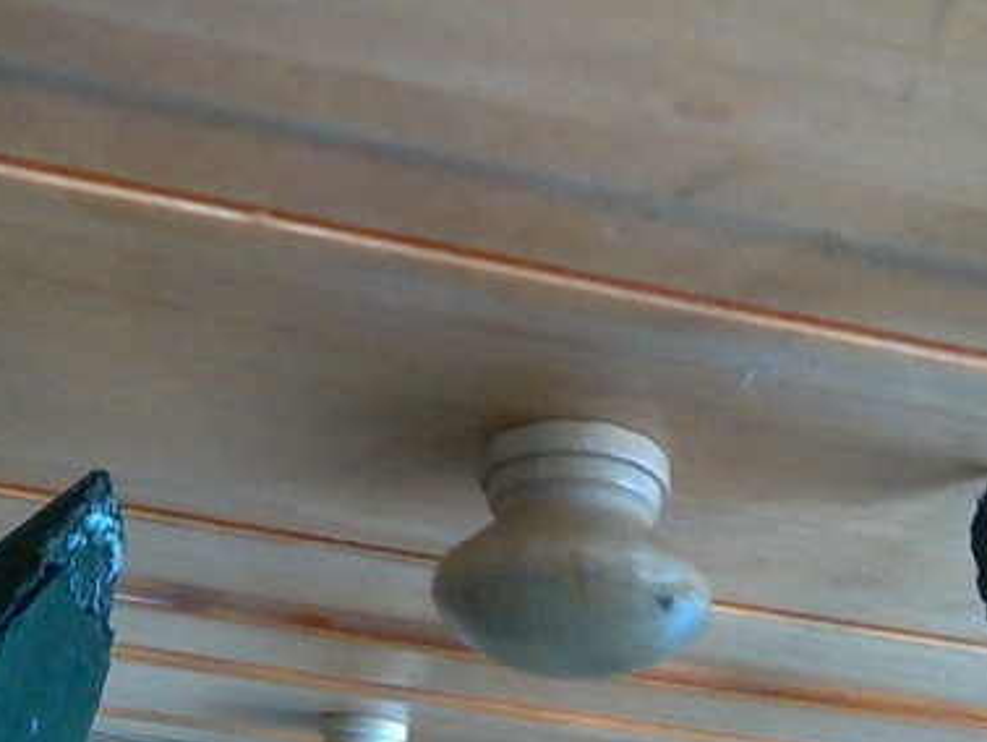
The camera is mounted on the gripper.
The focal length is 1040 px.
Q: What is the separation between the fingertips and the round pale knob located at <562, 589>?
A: About 0.6 in.
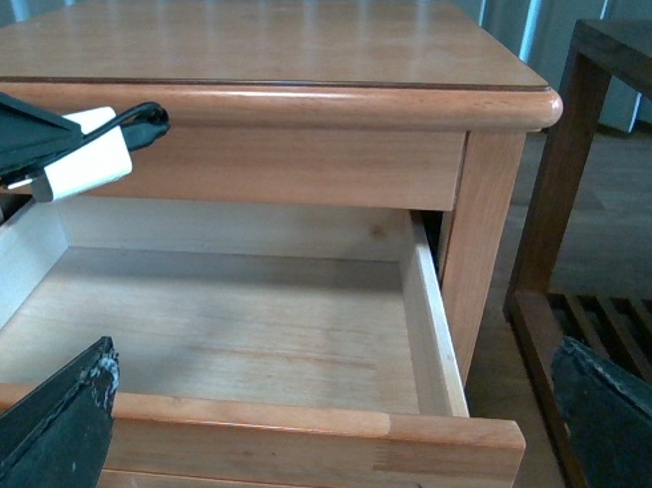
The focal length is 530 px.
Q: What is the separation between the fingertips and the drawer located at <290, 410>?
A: About 5.7 in.
